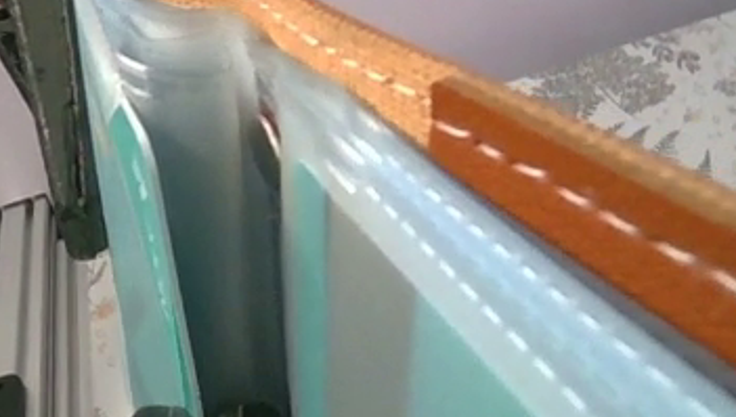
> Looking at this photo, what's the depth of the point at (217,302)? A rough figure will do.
3 in
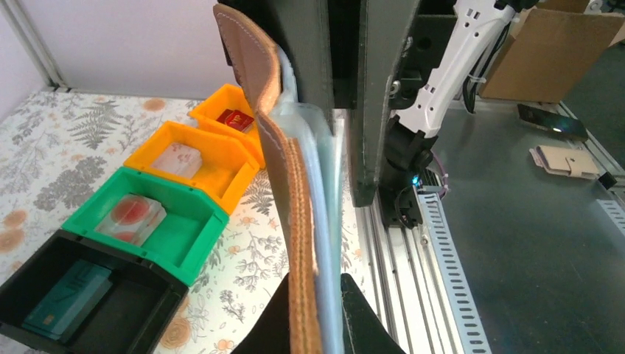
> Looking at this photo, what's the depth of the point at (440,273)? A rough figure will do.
20 in
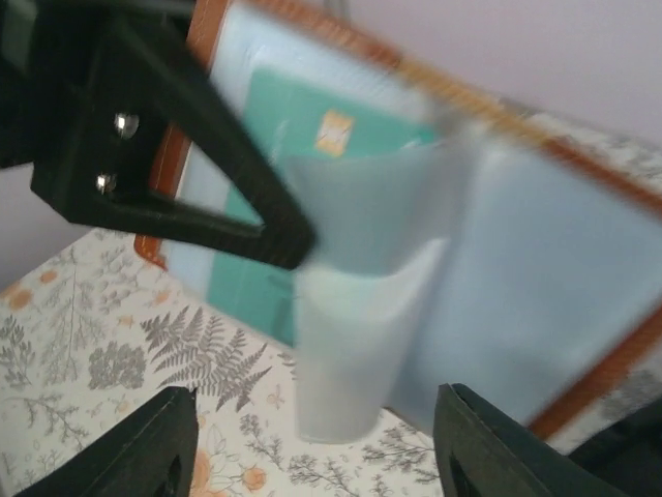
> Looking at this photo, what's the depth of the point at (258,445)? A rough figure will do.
14 in
